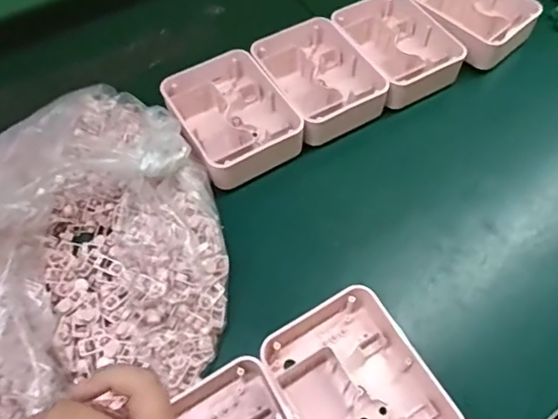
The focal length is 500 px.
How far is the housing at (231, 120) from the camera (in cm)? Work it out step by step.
Opposite edges: (200, 63), (267, 172)
Actual span: about 12.8 cm
Span in the image = sqrt((267 - 200)^2 + (172 - 63)^2) = 128 px
Depth = focal length * actual span / span in the image = 500 * 12.8 / 128 = 50.0 cm
